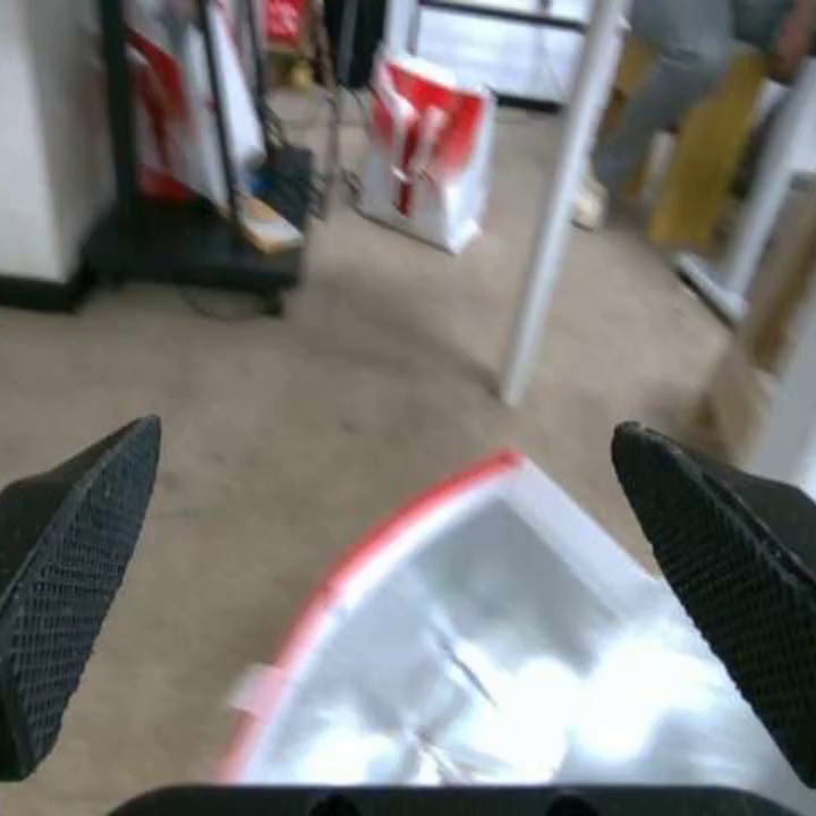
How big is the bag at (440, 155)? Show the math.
Actual size ≈ 30.4 cm
Edges: (370, 147), (489, 161)
Size in pixels = sqrt((489 - 370)^2 + (161 - 147)^2) = 120 px
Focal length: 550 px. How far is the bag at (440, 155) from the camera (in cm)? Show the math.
Depth = focal length * actual size / size in pixels = 550 * 30.4 / 120 = 139.3 cm
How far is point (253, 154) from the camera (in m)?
1.168
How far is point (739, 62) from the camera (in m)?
1.449
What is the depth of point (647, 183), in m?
2.068
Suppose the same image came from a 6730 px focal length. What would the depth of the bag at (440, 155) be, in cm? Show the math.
Depth = focal length * actual size / size in pixels = 6730 * 30.4 / 120 = 1704.9 cm
